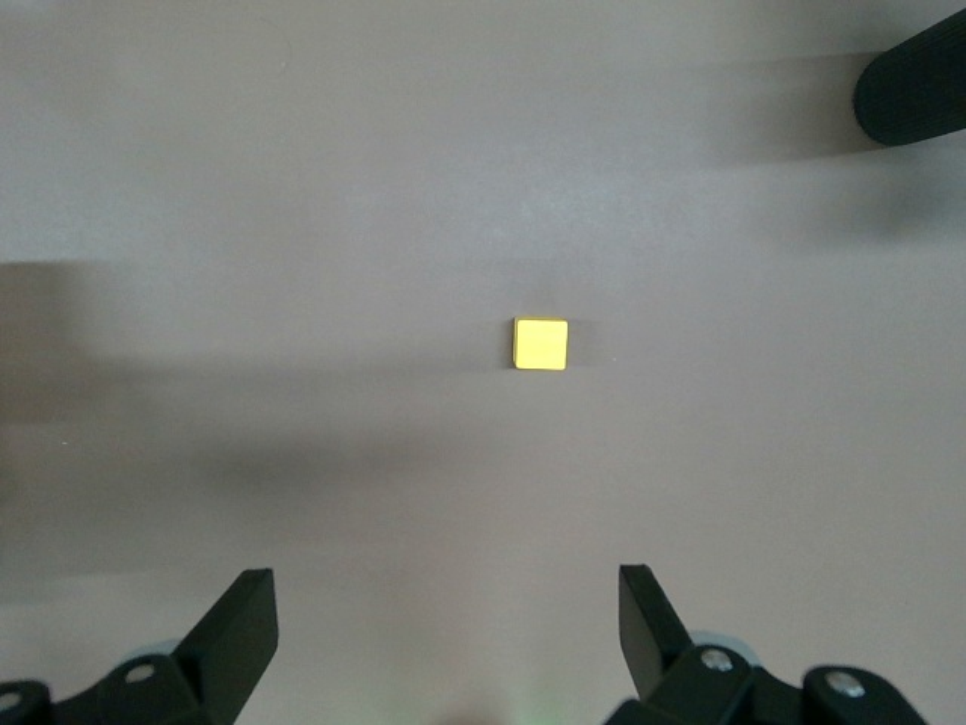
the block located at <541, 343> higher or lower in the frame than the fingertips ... higher
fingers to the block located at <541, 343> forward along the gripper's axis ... 43.2 centimeters
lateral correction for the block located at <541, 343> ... right by 7.0 centimeters
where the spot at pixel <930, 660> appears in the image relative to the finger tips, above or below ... below
